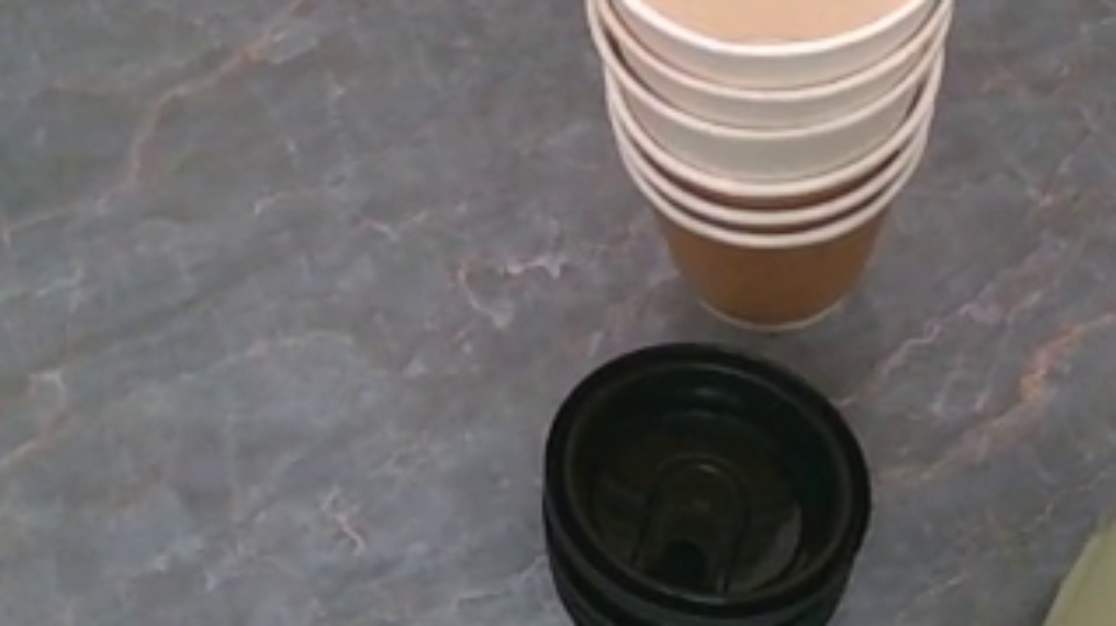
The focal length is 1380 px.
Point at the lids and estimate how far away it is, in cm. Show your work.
Position in the image: (704, 515)
Edge pixels: (544, 515), (869, 515)
Apparent span = 869 - 544 = 325 px
True span ≈ 8.8 cm
Distance = focal length × true span / apparent span = 1380 × 8.8 / 325 = 37.4 cm
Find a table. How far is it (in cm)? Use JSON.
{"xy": [78, 285], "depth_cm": 48.1}
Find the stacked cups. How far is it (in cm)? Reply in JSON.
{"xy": [774, 5], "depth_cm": 35.7}
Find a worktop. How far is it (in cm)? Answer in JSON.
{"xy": [78, 180], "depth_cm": 49.9}
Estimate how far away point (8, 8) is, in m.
0.533
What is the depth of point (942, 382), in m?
0.443
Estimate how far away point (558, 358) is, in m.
0.456
